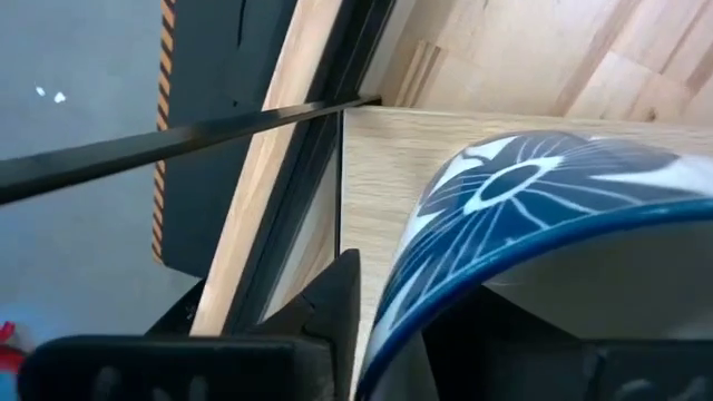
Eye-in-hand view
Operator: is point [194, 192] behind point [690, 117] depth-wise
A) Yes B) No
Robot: A
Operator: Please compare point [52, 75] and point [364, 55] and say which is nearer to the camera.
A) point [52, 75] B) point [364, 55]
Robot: B
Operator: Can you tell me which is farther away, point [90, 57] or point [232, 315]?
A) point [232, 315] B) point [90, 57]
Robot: B
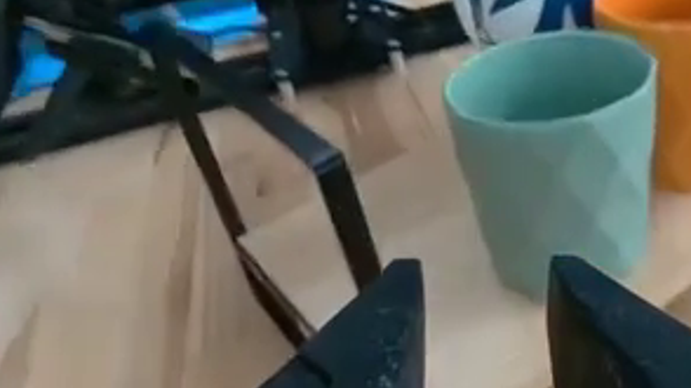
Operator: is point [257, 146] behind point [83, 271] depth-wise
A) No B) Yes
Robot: B
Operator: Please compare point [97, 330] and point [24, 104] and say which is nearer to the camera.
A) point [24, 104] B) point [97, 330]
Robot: B
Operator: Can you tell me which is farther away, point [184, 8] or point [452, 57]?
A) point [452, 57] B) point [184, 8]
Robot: B
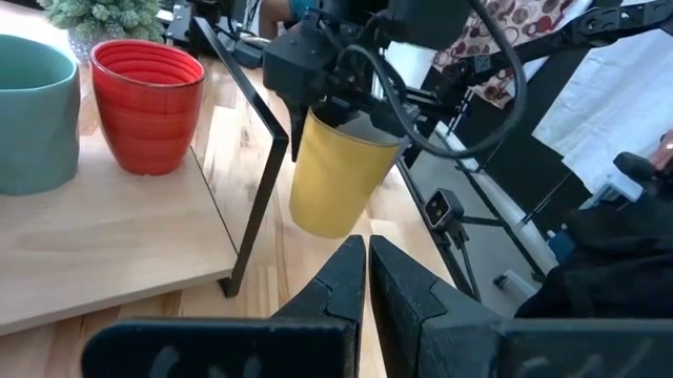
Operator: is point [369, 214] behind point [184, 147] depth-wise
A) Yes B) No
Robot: A
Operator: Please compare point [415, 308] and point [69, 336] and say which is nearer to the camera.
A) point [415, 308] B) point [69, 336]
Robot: A
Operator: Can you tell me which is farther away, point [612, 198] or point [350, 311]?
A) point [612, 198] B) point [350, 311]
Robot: A
